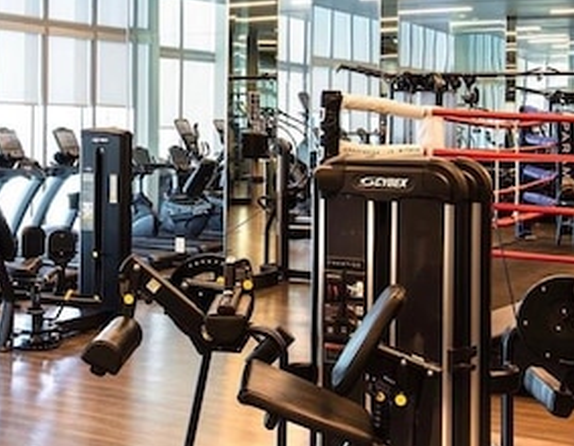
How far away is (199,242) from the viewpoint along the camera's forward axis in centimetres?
1065

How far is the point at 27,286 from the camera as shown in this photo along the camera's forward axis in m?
6.81

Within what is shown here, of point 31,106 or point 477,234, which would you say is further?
point 31,106

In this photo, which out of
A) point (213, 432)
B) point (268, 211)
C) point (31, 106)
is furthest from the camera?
point (31, 106)

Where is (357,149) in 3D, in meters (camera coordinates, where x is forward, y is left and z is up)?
(4.04, -0.30, 0.32)

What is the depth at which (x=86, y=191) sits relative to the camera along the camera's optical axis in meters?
6.70

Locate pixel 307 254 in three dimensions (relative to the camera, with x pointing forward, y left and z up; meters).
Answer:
(9.90, -0.22, -0.32)

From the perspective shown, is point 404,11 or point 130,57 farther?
point 404,11

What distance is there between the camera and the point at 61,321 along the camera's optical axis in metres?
6.52

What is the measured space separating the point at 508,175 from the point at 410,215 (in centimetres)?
739

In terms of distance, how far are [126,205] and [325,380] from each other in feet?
11.2

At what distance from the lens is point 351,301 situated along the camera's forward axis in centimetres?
341

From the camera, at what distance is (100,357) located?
118 inches

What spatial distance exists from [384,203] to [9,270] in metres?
4.06

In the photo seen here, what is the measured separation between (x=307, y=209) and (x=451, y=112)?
5.94 m

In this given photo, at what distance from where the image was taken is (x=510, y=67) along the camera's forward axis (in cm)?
1608

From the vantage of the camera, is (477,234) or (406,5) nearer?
(477,234)

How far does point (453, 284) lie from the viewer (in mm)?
3209

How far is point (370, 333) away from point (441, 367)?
411 mm

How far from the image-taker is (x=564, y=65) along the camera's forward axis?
55.7ft

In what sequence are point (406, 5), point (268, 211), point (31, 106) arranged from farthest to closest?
point (406, 5)
point (31, 106)
point (268, 211)

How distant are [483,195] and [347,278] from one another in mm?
568

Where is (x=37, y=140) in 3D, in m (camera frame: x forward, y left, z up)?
(11.78, 3.00, 1.01)
